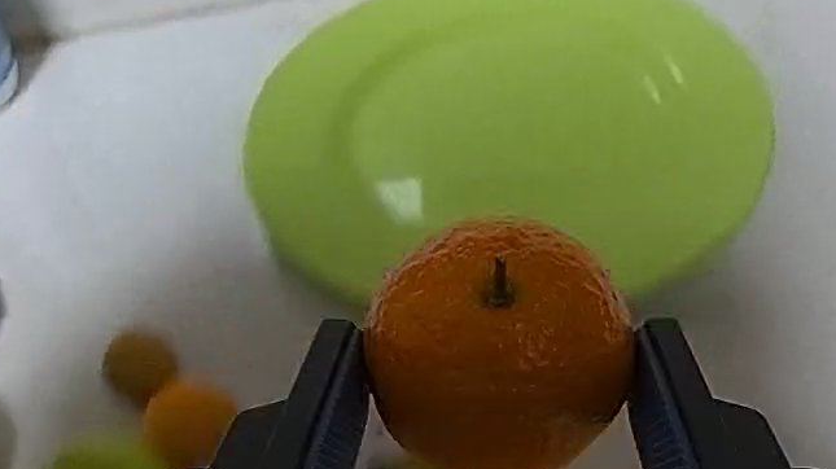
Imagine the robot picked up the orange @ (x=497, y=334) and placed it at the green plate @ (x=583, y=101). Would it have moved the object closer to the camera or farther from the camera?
farther
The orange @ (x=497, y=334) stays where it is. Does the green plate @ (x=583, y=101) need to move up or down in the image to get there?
down
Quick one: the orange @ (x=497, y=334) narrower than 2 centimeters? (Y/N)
N
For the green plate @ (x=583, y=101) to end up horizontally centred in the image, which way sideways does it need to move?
left
